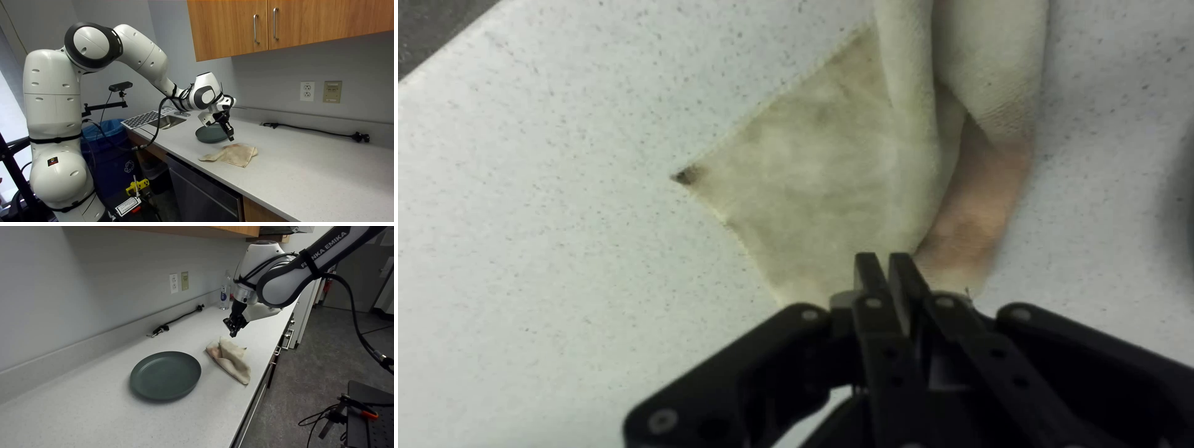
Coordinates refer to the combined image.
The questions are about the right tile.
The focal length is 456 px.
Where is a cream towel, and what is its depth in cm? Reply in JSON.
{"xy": [802, 181], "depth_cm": 25.9}
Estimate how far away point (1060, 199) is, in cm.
26.3
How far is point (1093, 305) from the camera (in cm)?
31.2
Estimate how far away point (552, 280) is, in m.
0.307
